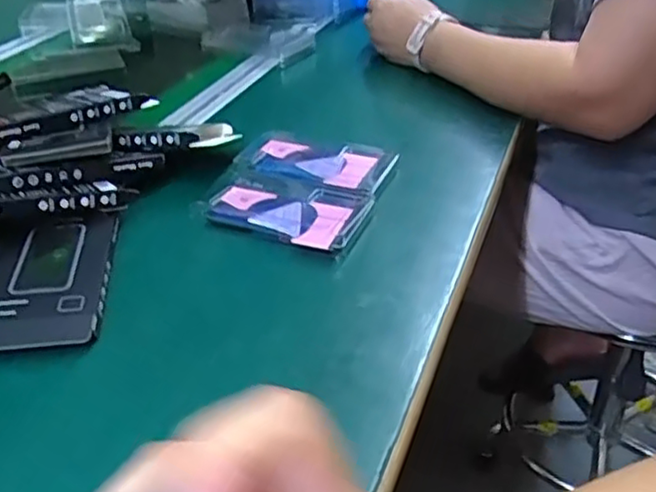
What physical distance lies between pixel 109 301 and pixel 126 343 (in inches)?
1.66

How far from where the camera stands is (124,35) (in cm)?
86.6

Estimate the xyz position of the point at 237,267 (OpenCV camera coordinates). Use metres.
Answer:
(-0.064, 0.015, 0.467)

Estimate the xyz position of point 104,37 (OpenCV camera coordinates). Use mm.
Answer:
(-290, -271, 864)

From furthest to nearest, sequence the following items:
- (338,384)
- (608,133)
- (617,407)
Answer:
(617,407)
(608,133)
(338,384)

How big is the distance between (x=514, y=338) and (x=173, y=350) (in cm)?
80.1

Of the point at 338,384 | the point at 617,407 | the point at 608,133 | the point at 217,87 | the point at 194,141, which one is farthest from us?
the point at 617,407

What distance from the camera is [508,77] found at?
2.088ft

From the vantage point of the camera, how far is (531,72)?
60.9cm

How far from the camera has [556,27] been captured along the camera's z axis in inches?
30.56

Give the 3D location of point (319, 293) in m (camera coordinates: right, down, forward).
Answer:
(-0.006, 0.032, 0.446)

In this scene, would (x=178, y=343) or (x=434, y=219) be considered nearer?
(x=178, y=343)

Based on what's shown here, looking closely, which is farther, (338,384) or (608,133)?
(608,133)

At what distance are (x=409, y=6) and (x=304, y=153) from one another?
0.260m

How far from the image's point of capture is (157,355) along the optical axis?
0.398 meters

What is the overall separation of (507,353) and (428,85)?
21.33 inches

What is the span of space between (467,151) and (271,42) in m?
0.332

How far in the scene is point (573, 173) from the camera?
70.0 cm

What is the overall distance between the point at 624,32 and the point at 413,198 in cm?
21.2

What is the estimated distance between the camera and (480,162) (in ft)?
1.910

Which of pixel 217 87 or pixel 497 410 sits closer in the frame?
pixel 217 87

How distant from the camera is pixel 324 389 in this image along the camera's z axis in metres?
0.380

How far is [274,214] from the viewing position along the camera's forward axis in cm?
50.0
